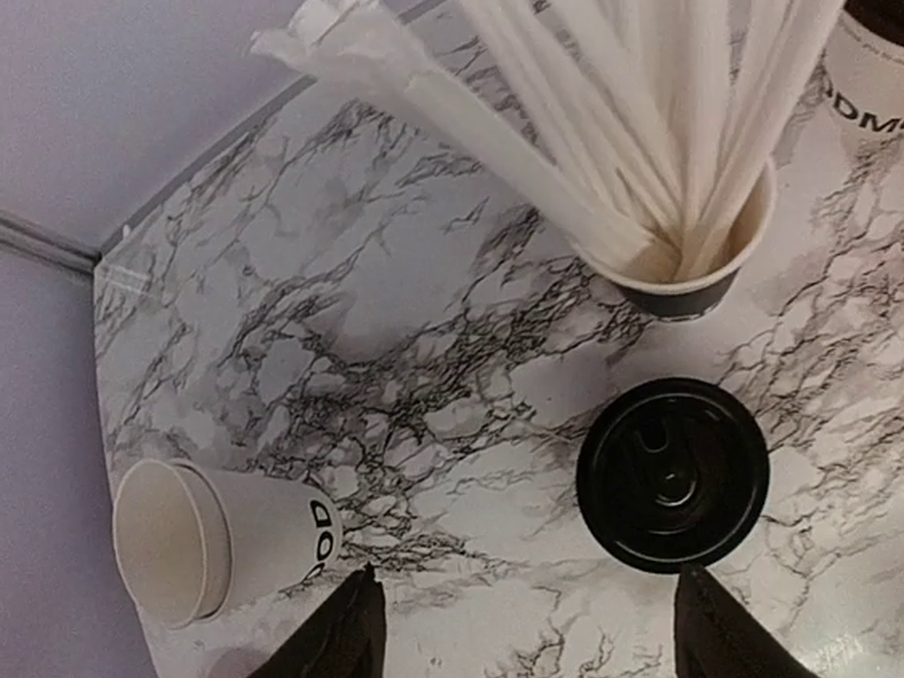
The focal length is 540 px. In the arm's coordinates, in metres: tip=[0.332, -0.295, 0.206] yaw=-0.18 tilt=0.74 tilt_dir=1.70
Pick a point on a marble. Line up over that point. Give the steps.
Marble: pixel (530, 651)
Spot straight below the gripper: (618, 518)
Offset right in the picture ~ -0.057 m
Offset up in the picture ~ -0.086 m
Picture right, in the arm's axes = (cos(yaw), sin(yaw)) = (cos(-0.18), sin(-0.18)) = (0.984, -0.179)
Picture up, in the arm's axes = (-sin(yaw), cos(yaw)) = (0.179, 0.984)
Move = offset right * picture right + offset up * picture up = -0.057 * (0.984, -0.179) + (-0.086) * (0.179, 0.984) = (-0.071, -0.074) m
Target = tip + move = (0.332, -0.295) + (-0.071, -0.074) = (0.261, -0.369) m
Distance to move = sqrt((-0.071)**2 + (-0.074)**2) = 0.103 m
Already lined up (within 0.02 m)? 0.103 >= 0.02, so no
